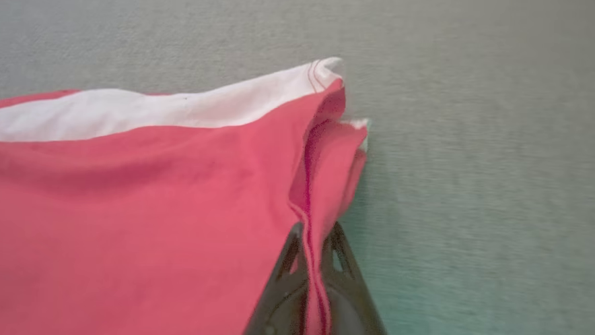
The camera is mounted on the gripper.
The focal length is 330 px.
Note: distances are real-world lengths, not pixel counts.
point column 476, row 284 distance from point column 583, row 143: 4.1 inches
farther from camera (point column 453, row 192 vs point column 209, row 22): point column 209, row 22
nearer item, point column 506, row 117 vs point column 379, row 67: point column 506, row 117
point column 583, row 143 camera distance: 6.7 inches
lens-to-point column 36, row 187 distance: 7.1 inches
